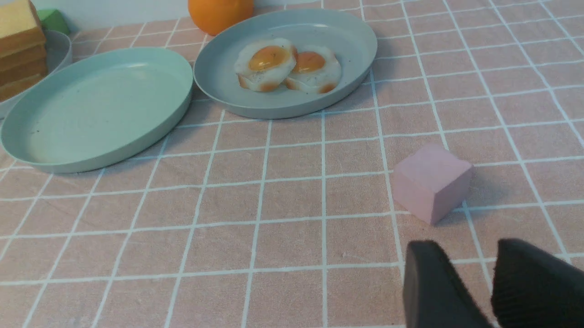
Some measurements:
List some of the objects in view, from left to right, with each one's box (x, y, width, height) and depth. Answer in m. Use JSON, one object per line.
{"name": "light green plate", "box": [0, 48, 193, 125], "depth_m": 0.424}
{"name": "bread slice", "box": [0, 0, 46, 58], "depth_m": 0.435}
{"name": "bread slice", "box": [0, 74, 44, 28], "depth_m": 0.461}
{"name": "white bowl", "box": [0, 30, 73, 89], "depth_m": 0.521}
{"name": "bread slice", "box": [0, 45, 47, 28], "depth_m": 0.452}
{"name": "bread slice", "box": [0, 57, 47, 30], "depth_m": 0.463}
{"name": "green block", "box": [37, 9, 33, 27], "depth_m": 0.551}
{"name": "gray plate", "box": [193, 9, 184, 110], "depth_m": 0.442}
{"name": "fried egg", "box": [234, 38, 63, 54], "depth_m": 0.419}
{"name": "fried egg", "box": [285, 45, 57, 48], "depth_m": 0.413}
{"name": "pink cube", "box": [392, 144, 81, 81], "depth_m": 0.253}

